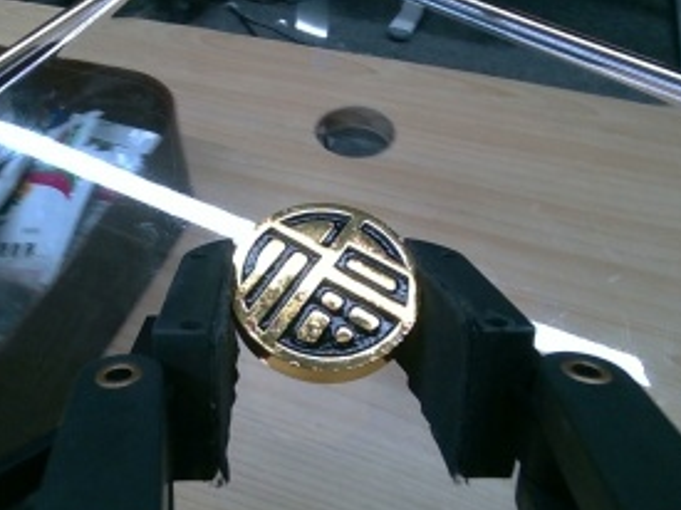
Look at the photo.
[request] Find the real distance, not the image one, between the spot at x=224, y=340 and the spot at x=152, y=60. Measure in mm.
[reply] Estimated: 366 millimeters.
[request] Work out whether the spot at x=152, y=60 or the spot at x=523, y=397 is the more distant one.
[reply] Looks like the spot at x=152, y=60.
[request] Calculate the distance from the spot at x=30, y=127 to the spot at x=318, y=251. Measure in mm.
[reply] About 238 millimeters.
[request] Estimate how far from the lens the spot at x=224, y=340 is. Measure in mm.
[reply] Maybe 77 millimeters.
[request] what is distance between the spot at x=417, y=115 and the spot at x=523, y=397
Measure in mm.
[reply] I get 302 millimeters.
